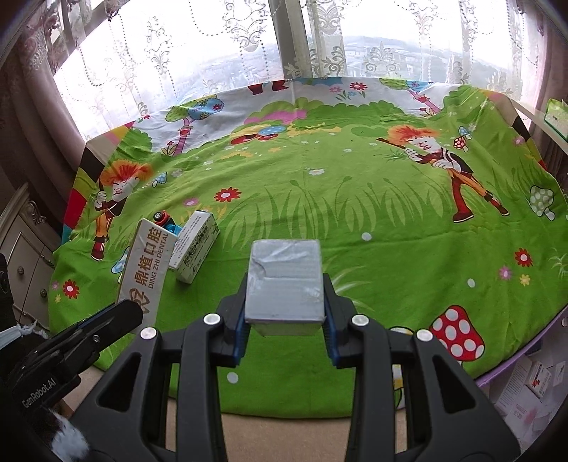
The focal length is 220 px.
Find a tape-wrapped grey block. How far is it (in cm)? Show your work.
Position in the image: (284, 281)
Opposite edges: (246, 287), (323, 287)
Span in the image = 323 - 246 = 77 px
Real span: about 3.3 cm
Depth = focal length * real span / span in the image = 220 * 3.3 / 77 = 9.4 cm
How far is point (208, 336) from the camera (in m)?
0.067
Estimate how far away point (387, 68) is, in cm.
44.1
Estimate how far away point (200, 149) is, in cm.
42.6
